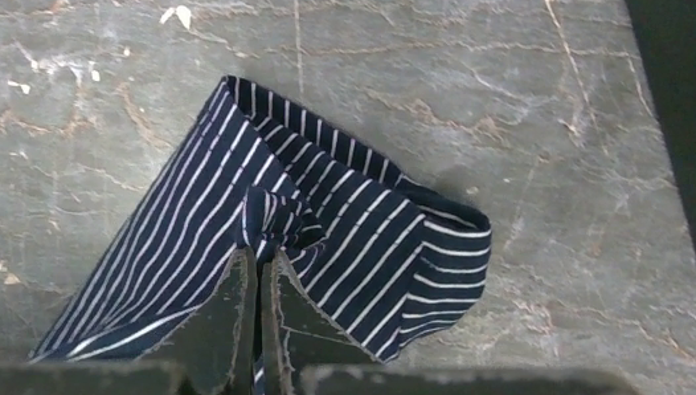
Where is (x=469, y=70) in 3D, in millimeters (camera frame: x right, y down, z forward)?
(40, -43, 203)

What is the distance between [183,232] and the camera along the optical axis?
0.628 ft

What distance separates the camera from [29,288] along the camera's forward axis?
21.9 centimetres

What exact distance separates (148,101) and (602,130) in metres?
0.16

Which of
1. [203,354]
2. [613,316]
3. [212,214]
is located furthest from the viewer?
[613,316]

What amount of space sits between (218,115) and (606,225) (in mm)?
136

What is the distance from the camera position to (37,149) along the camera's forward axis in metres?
0.21

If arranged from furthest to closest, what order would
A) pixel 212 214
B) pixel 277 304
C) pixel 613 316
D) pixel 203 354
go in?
pixel 613 316 → pixel 212 214 → pixel 277 304 → pixel 203 354

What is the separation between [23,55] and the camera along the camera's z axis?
0.21 metres

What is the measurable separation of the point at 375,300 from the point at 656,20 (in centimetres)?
12.0

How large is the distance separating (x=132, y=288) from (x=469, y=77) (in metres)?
0.14

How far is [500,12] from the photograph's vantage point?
20.1cm

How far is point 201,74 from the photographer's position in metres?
0.21

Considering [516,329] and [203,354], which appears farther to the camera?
[516,329]

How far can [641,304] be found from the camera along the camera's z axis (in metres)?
0.20

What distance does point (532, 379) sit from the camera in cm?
3.6

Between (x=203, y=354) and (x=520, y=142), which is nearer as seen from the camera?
(x=203, y=354)

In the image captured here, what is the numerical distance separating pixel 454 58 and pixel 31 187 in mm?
170

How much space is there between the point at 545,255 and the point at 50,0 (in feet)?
0.68

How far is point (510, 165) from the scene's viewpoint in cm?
20.4

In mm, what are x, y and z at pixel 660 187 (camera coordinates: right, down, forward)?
(101, -3, 202)

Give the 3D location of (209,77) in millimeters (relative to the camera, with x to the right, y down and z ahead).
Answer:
(-52, -45, 209)
